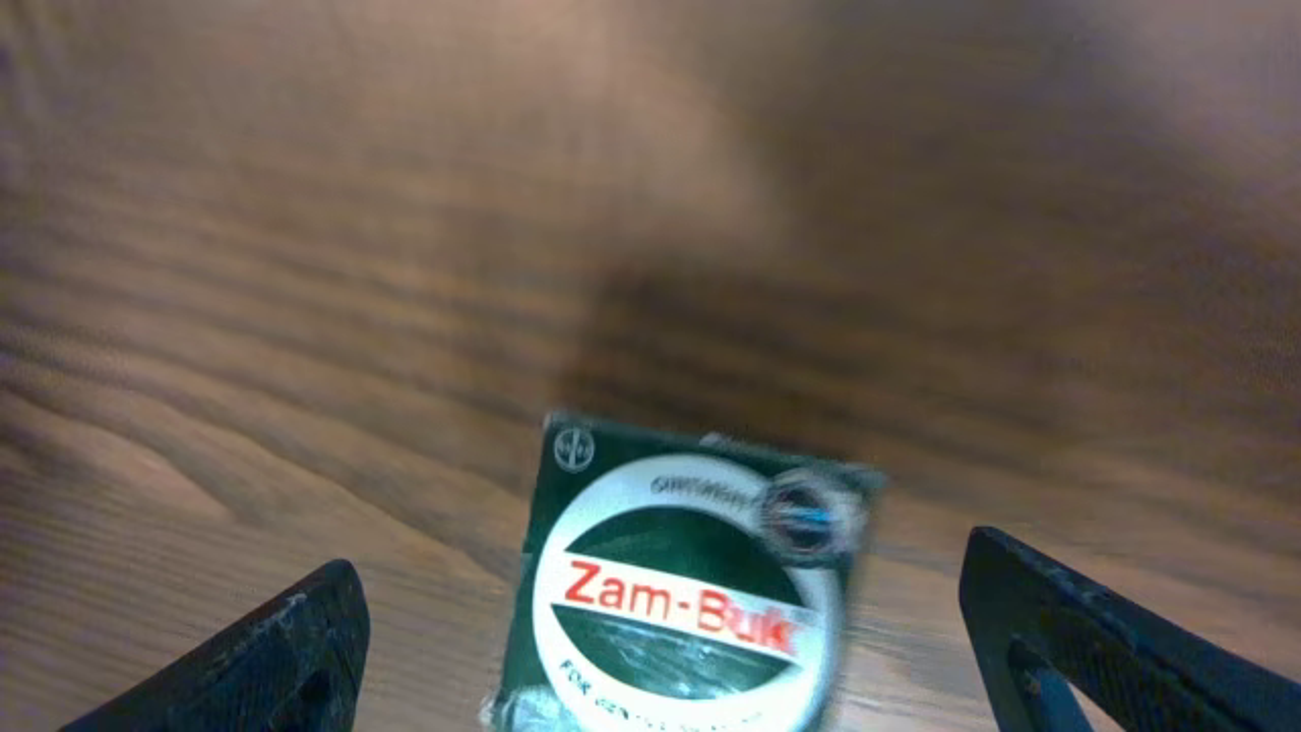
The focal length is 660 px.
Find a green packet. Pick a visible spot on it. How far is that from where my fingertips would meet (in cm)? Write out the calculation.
Where the fingertips would meet: at (643, 605), depth: about 9.5 cm
Green packet: at (694, 539), depth: about 11.9 cm
Ahead = object depth - fingertip depth = 11.9 - 9.5 = 2.4 cm
Right of the fingertips: about 0.9 cm
Down from the fingertips: about -0.3 cm
Straight-line distance = sqrt(ahead^2 + right^2 + down^2) = sqrt(2.4^2 + 0.9^2 + (-0.3)^2) = 2.6 cm
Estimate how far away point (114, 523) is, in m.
0.169
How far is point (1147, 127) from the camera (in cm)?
14.0
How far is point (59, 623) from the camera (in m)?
0.168
